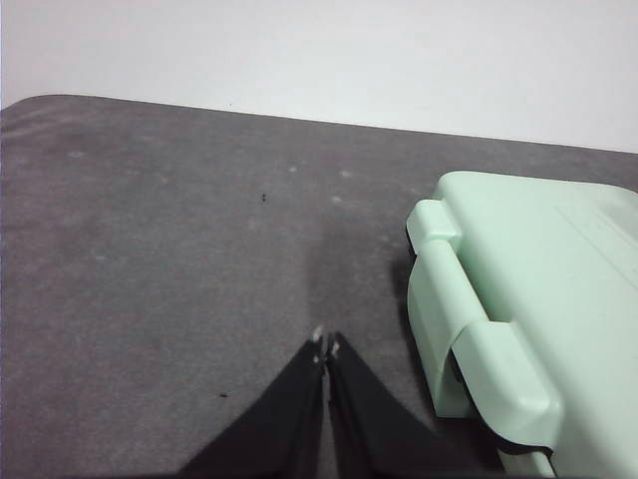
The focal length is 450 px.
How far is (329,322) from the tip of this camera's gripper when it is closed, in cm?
19.3

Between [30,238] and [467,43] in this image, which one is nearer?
[30,238]

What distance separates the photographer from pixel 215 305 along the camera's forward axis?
0.316 meters

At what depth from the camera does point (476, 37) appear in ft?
2.147

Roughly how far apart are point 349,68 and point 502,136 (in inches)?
10.72

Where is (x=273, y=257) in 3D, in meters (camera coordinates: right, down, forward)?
(-0.043, 0.015, 0.372)

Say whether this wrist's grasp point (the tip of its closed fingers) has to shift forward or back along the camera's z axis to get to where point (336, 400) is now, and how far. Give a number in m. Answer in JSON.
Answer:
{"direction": "back", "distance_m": 0.020}

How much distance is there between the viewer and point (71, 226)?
1.243ft

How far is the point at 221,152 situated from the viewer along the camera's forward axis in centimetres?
54.9

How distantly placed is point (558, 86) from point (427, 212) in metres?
0.533

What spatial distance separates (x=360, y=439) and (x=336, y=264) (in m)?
0.301

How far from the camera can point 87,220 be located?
38.9 centimetres

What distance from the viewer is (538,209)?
30.3cm

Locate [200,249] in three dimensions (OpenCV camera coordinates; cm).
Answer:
(-10.3, 0.8, 37.0)

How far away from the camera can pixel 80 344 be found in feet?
0.898

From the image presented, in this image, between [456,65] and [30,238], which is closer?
[30,238]

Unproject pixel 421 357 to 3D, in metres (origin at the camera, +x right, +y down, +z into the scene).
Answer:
(0.058, 0.072, 0.277)

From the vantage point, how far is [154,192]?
44.5cm

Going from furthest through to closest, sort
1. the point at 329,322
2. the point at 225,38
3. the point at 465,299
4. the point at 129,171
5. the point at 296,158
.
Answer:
the point at 225,38, the point at 296,158, the point at 129,171, the point at 329,322, the point at 465,299

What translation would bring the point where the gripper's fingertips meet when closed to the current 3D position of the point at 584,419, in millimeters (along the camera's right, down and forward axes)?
(92, 35, 40)

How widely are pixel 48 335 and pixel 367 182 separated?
0.353m

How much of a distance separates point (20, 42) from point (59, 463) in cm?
63.3

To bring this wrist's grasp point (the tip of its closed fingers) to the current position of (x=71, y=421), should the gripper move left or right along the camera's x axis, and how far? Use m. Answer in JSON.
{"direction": "left", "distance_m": 0.131}

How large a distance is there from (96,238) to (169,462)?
214 millimetres

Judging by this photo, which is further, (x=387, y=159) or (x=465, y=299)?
(x=387, y=159)

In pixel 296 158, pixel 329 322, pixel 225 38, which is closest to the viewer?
pixel 329 322

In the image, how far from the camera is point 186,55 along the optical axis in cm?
64.7
